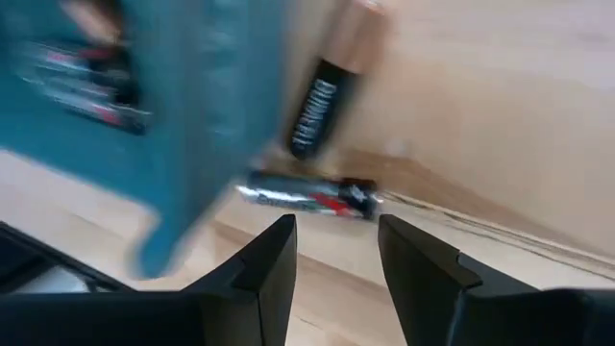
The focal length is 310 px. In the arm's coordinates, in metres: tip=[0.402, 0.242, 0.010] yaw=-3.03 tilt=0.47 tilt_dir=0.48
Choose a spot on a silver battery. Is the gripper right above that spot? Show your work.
Silver battery: at (309, 195)
Spot straight below the gripper: (345, 218)
Gap right in the picture ≈ -0.013 m
Gap up in the picture ≈ 0.006 m
Picture right, in the arm's axes = (cos(yaw), sin(yaw)) = (cos(-3.03), sin(-3.03)) = (-0.994, -0.111)
Picture up, in the arm's axes = (-sin(yaw), cos(yaw)) = (0.111, -0.994)
Move = gap right × picture right + gap up × picture up = -0.013 × (-0.994, -0.111) + 0.006 × (0.111, -0.994) = (0.014, -0.005) m
New position = tip + move = (0.402, 0.242) + (0.014, -0.005) = (0.416, 0.237) m
Length of the move = √(0.014² + (-0.005)²) = 0.015 m
Lined up (within 0.02 m)? 0.015 < 0.02, so yes
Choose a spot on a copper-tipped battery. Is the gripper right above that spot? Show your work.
Copper-tipped battery: at (332, 85)
Spot straight below the gripper: (345, 218)
Gap right in the picture ≈ -0.008 m
Gap up in the picture ≈ 0.045 m
Picture right, in the arm's axes = (cos(yaw), sin(yaw)) = (cos(-3.03), sin(-3.03)) = (-0.994, -0.111)
Picture up, in the arm's axes = (-sin(yaw), cos(yaw)) = (0.111, -0.994)
Move = gap right × picture right + gap up × picture up = -0.008 × (-0.994, -0.111) + 0.045 × (0.111, -0.994) = (0.013, -0.044) m
New position = tip + move = (0.402, 0.242) + (0.013, -0.044) = (0.415, 0.198) m
Length of the move = √(0.013² + (-0.044)²) = 0.046 m
Lined up (within 0.02 m)? 0.046 ≥ 0.02, so no
